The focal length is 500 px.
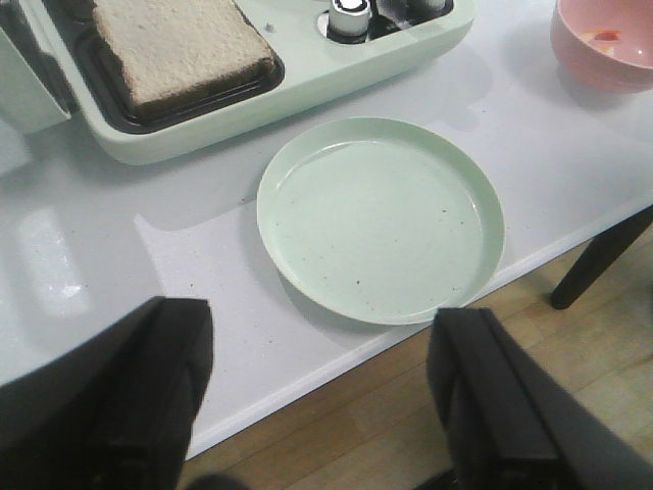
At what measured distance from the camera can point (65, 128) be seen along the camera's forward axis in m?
0.412

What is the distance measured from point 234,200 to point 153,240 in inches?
2.59

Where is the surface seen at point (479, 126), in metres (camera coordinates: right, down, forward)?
(0.138, -0.088, 0.458)

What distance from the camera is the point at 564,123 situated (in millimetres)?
470

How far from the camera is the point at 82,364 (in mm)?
81

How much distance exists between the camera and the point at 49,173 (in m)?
0.387

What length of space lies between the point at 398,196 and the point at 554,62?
0.843 feet

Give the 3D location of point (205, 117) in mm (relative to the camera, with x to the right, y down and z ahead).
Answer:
(-86, -73, 353)

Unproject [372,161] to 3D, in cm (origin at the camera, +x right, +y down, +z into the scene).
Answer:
(3.8, -5.0, 41.4)

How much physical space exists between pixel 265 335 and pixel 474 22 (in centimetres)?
41.1

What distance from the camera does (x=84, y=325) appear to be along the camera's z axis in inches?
12.78

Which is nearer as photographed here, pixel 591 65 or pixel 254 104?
pixel 254 104

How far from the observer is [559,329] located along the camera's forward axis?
1.184m

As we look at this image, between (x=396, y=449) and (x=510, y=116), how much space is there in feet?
2.530

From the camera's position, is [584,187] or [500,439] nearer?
[500,439]

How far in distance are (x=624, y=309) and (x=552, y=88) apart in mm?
955

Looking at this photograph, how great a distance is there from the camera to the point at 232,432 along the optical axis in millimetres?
298

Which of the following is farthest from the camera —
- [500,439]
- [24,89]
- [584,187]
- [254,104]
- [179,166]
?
[584,187]

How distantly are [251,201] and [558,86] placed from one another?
0.330 meters

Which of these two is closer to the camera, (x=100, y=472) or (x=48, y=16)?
(x=100, y=472)

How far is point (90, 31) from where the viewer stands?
39.1cm

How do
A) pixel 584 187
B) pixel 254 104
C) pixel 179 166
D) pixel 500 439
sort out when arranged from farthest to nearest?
pixel 584 187 > pixel 179 166 > pixel 254 104 > pixel 500 439

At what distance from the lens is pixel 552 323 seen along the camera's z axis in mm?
1191
